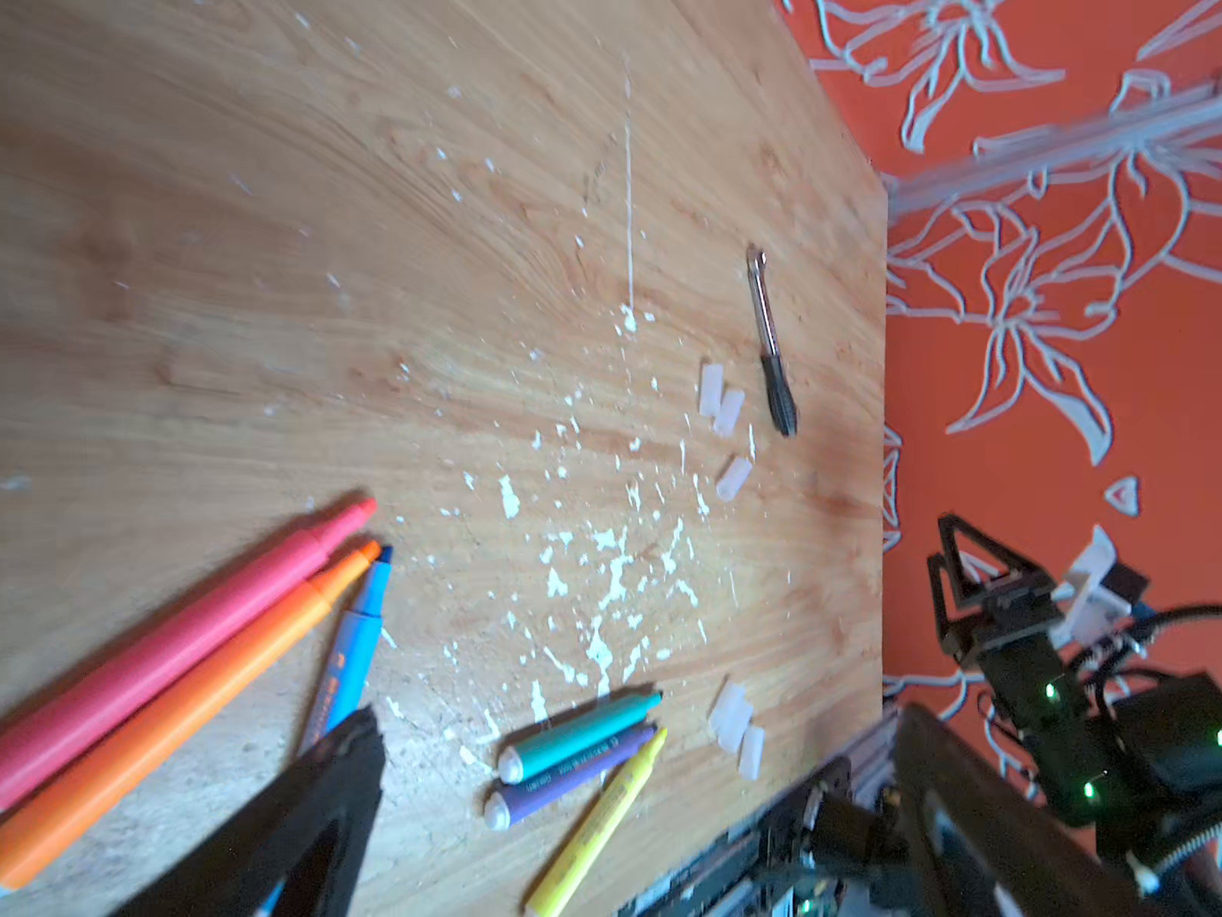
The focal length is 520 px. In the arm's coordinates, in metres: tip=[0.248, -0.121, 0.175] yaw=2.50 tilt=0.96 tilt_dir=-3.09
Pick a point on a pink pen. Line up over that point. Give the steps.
Pink pen: at (50, 737)
Spot straight below the gripper: (329, 611)
Offset right in the picture: about -0.069 m
Offset up in the picture: about -0.020 m
Picture right, in the arm's axes = (cos(yaw), sin(yaw)) = (cos(2.50), sin(2.50)) = (-0.801, 0.598)
Picture up, in the arm's axes = (-sin(yaw), cos(yaw)) = (-0.598, -0.801)
Move = offset right * picture right + offset up * picture up = -0.069 * (-0.801, 0.598) + (-0.020) * (-0.598, -0.801) = (0.067, -0.025) m
Target = tip + move = (0.248, -0.121) + (0.067, -0.025) = (0.315, -0.146) m
Length of the move = sqrt(0.067^2 + (-0.025)^2) = 0.072 m
Lined up before the move (within 0.02 m)? 0.072 >= 0.02, so no
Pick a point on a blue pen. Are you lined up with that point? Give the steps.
Blue pen: at (351, 657)
Spot straight below the gripper: (329, 611)
Offset right in the picture: about 0.009 m
Offset up in the picture: about -0.018 m
Picture right, in the arm's axes = (cos(yaw), sin(yaw)) = (cos(2.50), sin(2.50)) = (-0.801, 0.598)
Picture up, in the arm's axes = (-sin(yaw), cos(yaw)) = (-0.598, -0.801)
Move = offset right * picture right + offset up * picture up = 0.009 * (-0.801, 0.598) + (-0.018) * (-0.598, -0.801) = (0.004, 0.020) m
Target = tip + move = (0.248, -0.121) + (0.004, 0.020) = (0.252, -0.101) m
Length of the move = sqrt(0.004^2 + 0.020^2) = 0.02040 m
Lined up (within 0.02 m)? 0.02040 >= 0.02, so no
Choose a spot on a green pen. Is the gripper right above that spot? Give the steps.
Green pen: at (580, 733)
Spot straight below the gripper: (329, 611)
Offset right in the picture: about 0.129 m
Offset up in the picture: about -0.084 m
Picture right, in the arm's axes = (cos(yaw), sin(yaw)) = (cos(2.50), sin(2.50)) = (-0.801, 0.598)
Picture up, in the arm's axes = (-sin(yaw), cos(yaw)) = (-0.598, -0.801)
Move = offset right * picture right + offset up * picture up = 0.129 * (-0.801, 0.598) + (-0.084) * (-0.598, -0.801) = (-0.053, 0.144) m
Target = tip + move = (0.248, -0.121) + (-0.053, 0.144) = (0.195, 0.023) m
Length of the move = sqrt((-0.053)^2 + 0.144^2) = 0.153 m
Lined up (within 0.02 m)? 0.153 >= 0.02, so no
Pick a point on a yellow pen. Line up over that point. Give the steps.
Yellow pen: at (570, 867)
Spot straight below the gripper: (329, 611)
Offset right in the picture: about 0.124 m
Offset up in the picture: about -0.148 m
Picture right, in the arm's axes = (cos(yaw), sin(yaw)) = (cos(2.50), sin(2.50)) = (-0.801, 0.598)
Picture up, in the arm's axes = (-sin(yaw), cos(yaw)) = (-0.598, -0.801)
Move = offset right * picture right + offset up * picture up = 0.124 * (-0.801, 0.598) + (-0.148) * (-0.598, -0.801) = (-0.011, 0.193) m
Target = tip + move = (0.248, -0.121) + (-0.011, 0.193) = (0.237, 0.072) m
Length of the move = sqrt((-0.011)^2 + 0.193^2) = 0.193 m
Lined up before the move (within 0.02 m)? 0.193 >= 0.02, so no
